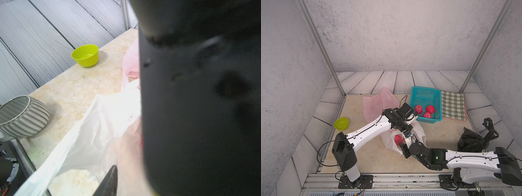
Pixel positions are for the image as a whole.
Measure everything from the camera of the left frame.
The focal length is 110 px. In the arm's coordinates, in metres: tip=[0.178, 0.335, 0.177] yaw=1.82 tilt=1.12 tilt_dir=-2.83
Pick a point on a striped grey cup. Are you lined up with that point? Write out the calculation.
Striped grey cup: at (20, 116)
Going straight down, the gripper lands at: (151, 182)
Offset right in the picture ≈ -0.297 m
Offset up in the picture ≈ 0.112 m
Picture right, in the arm's axes = (cos(yaw), sin(yaw)) = (cos(1.82), sin(1.82)) = (-0.247, 0.969)
Picture up, in the arm's axes = (-sin(yaw), cos(yaw)) = (-0.969, -0.247)
Move = offset right · picture right + offset up · picture up = -0.297 · (-0.247, 0.969) + 0.112 · (-0.969, -0.247) = (-0.035, -0.315) m
Target = tip + move = (0.178, 0.335) + (-0.035, -0.315) = (0.143, 0.020) m
Distance to move = √((-0.035)² + (-0.315)²) = 0.317 m
Lined up (within 0.02 m)? 0.317 ≥ 0.02, so no
